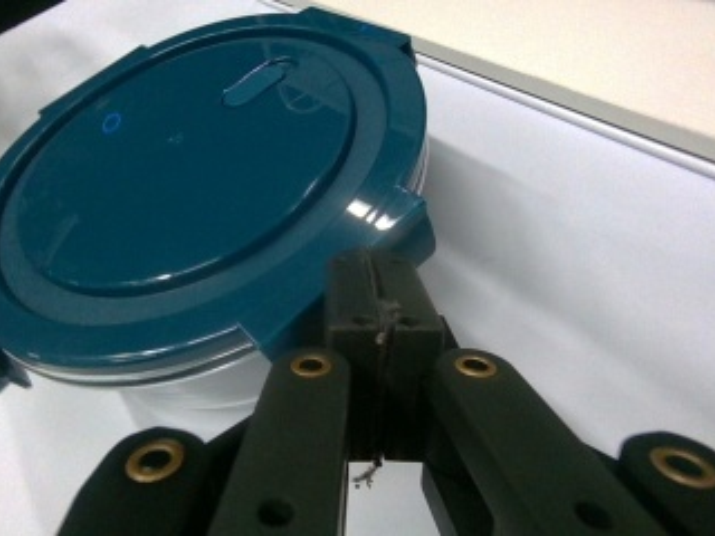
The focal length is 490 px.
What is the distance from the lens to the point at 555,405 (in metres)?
0.145

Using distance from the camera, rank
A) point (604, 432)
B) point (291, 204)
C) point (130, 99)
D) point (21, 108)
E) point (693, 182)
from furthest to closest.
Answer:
point (21, 108)
point (693, 182)
point (130, 99)
point (604, 432)
point (291, 204)

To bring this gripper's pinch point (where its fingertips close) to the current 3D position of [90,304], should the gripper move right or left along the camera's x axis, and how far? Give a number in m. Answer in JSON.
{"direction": "left", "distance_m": 0.055}

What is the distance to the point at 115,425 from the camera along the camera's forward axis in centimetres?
16.3

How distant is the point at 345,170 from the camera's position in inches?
4.30

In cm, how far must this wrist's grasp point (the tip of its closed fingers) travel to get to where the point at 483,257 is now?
8.2

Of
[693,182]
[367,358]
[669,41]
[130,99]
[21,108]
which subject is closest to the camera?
[367,358]

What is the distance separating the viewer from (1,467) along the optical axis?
0.526ft

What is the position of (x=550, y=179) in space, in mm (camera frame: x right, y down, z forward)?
(75, -34, 195)

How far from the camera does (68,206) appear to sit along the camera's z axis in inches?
4.86

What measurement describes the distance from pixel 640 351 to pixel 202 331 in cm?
12.8

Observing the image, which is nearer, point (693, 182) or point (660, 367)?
point (660, 367)

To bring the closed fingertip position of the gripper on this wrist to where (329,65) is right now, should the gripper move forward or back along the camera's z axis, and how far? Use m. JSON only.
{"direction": "forward", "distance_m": 0.031}

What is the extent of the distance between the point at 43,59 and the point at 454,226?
37.2 centimetres

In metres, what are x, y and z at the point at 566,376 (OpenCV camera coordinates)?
(0.061, 0.032, 0.149)

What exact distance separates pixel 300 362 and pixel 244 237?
0.117 feet

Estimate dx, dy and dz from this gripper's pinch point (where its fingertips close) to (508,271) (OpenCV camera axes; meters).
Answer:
(0.053, -0.007, 0.061)

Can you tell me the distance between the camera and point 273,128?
4.96 inches

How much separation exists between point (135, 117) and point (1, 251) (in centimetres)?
5.9

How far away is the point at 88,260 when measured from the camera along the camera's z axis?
0.340ft

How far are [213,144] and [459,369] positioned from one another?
0.299ft

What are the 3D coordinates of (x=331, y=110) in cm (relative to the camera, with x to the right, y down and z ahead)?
(-0.7, -4.1, 12.5)

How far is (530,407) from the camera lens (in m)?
0.064

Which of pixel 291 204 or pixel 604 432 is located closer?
pixel 291 204

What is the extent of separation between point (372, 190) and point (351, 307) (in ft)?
0.107

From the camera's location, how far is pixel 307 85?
0.138 metres
